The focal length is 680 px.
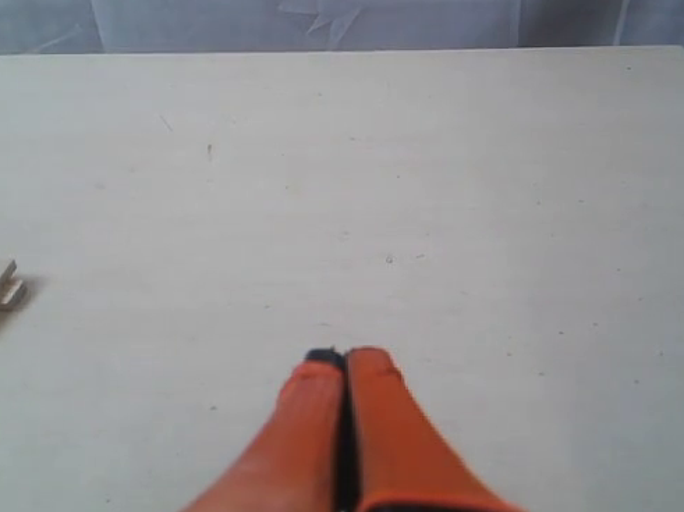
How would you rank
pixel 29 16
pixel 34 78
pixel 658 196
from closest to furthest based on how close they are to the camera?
pixel 658 196
pixel 34 78
pixel 29 16

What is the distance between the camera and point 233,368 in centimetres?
35.1

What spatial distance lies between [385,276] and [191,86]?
0.996 ft

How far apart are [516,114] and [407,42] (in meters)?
0.26

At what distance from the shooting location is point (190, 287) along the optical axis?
39.8 cm

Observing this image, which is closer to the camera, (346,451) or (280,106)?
(346,451)

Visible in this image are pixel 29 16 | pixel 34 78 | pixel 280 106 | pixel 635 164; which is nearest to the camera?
pixel 635 164

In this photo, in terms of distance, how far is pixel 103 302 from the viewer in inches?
15.34

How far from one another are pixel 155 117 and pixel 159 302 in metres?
0.23

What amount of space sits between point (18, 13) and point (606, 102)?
63.4 centimetres

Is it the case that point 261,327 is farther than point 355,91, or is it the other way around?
point 355,91

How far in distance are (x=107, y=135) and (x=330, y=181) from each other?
188mm

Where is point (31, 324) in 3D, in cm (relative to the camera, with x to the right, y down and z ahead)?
(-16.7, 3.7, 37.7)

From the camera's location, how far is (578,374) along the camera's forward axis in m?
0.35

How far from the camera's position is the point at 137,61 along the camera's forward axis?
2.131 feet

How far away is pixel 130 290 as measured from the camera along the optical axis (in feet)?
1.30

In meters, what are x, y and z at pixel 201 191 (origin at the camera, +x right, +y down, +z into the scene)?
(-0.097, -0.045, 0.474)

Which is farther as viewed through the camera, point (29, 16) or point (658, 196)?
point (29, 16)

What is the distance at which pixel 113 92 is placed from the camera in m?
0.60

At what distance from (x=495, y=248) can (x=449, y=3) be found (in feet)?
1.38

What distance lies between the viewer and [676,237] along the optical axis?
0.43 meters

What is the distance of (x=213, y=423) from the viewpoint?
32.5 centimetres

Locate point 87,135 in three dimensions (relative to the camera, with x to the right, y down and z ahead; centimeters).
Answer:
(-19.9, -9.4, 53.7)
